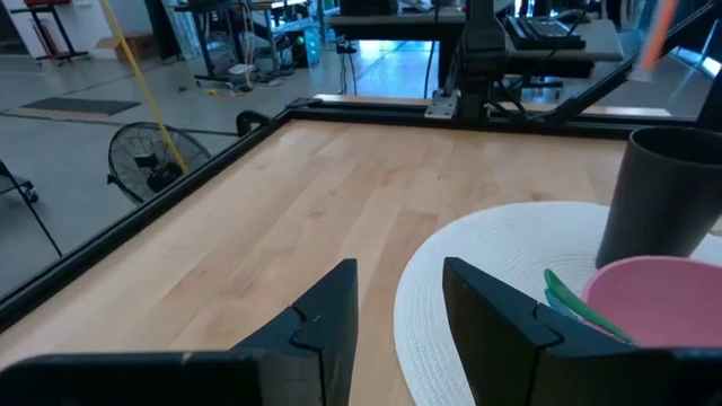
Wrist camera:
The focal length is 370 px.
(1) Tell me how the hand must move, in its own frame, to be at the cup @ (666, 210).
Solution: right by 8.4 inches; down by 1.5 inches; forward by 6.2 inches
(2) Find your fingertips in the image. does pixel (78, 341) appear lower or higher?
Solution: lower
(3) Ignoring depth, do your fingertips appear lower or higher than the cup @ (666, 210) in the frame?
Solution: lower
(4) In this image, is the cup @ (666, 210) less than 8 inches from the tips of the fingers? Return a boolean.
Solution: false
